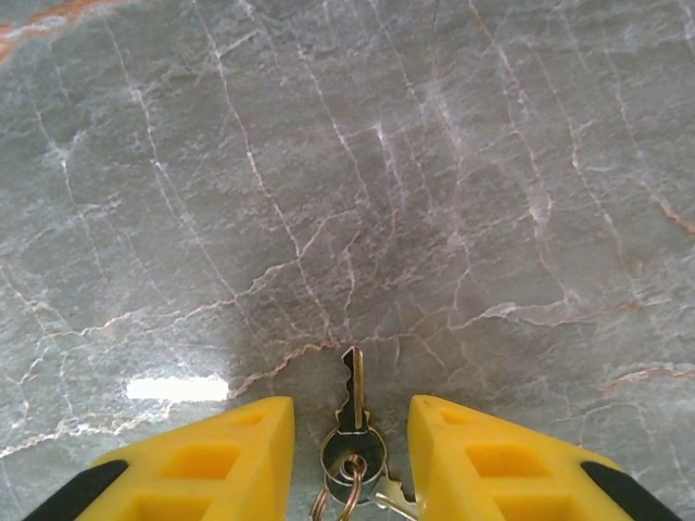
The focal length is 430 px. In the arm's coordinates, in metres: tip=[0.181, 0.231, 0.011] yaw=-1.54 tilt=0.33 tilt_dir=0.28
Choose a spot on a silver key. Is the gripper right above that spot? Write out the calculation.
Silver key: at (353, 404)
Going straight down, the gripper lands at: (353, 416)
Offset right in the image ≈ 0.000 m
Offset up in the image ≈ 0.003 m
Image right, in the arm's axes = (cos(yaw), sin(yaw)) = (cos(-1.54), sin(-1.54)) = (0.031, -1.000)
Image up, in the arm's axes = (-sin(yaw), cos(yaw)) = (1.000, 0.031)
Move = offset right * image right + offset up * image up = 0.000 * (0.031, -1.000) + 0.003 * (1.000, 0.031) = (0.003, 0.000) m
New position = tip + move = (0.181, 0.231) + (0.003, 0.000) = (0.184, 0.231) m
Length of the move = sqrt(0.003^2 + 0.000^2) = 0.003 m
Lined up (within 0.02 m)? 0.003 < 0.02, so yes
